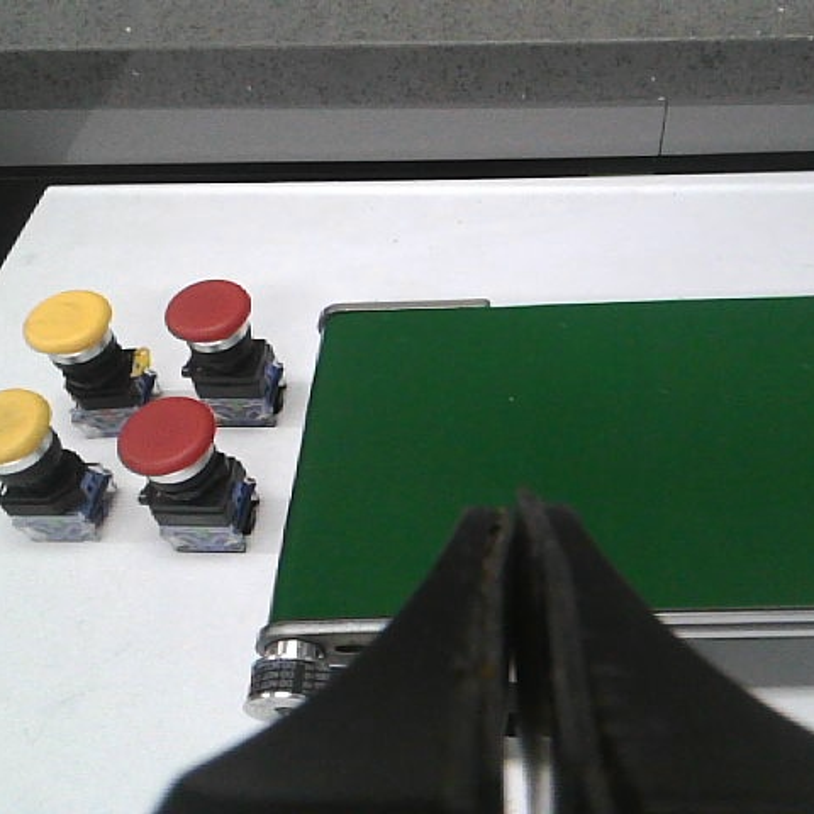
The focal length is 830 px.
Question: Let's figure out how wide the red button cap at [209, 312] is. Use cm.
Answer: 3.7 centimetres

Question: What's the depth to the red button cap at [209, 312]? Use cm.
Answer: 37.8 centimetres

